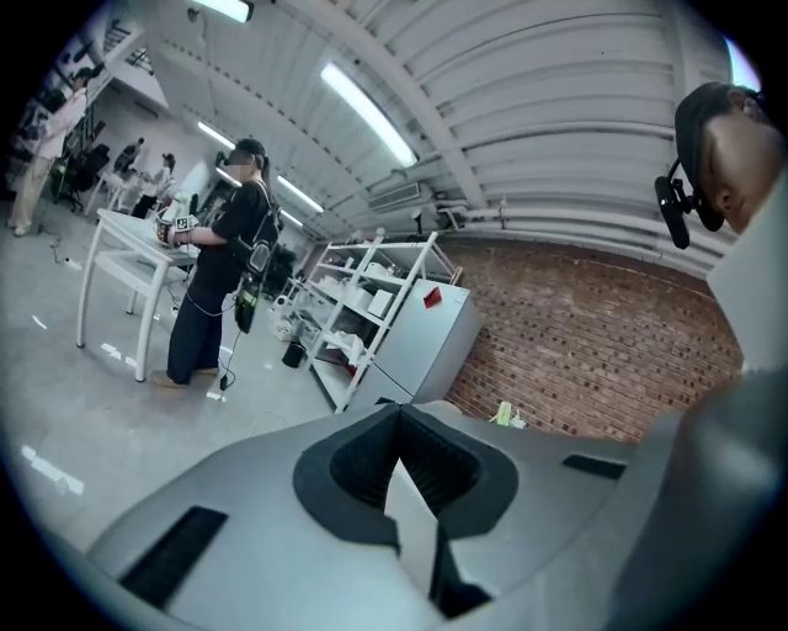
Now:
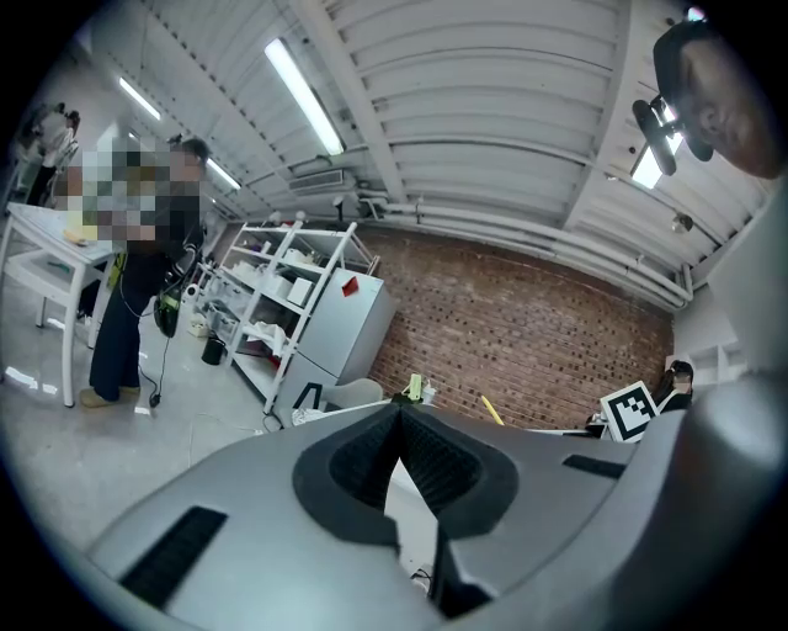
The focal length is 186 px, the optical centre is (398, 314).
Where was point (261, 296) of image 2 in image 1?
[343, 307]
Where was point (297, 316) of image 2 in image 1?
[376, 327]
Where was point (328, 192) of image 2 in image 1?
[406, 207]
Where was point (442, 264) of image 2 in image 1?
[534, 272]
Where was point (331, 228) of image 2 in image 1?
[411, 240]
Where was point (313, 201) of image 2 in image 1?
[392, 218]
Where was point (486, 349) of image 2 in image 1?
[588, 375]
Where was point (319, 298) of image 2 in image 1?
[399, 310]
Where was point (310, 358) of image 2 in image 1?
[386, 371]
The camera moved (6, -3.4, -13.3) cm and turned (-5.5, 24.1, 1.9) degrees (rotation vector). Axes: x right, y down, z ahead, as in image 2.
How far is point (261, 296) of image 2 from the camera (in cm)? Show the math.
Same point in image 1: (343, 307)
Lens distortion: too large to triangulate
Depth by eye: about 199.1 cm
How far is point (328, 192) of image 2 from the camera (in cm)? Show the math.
Same point in image 1: (406, 207)
Lens distortion: too large to triangulate
Depth by eye: about 227.7 cm
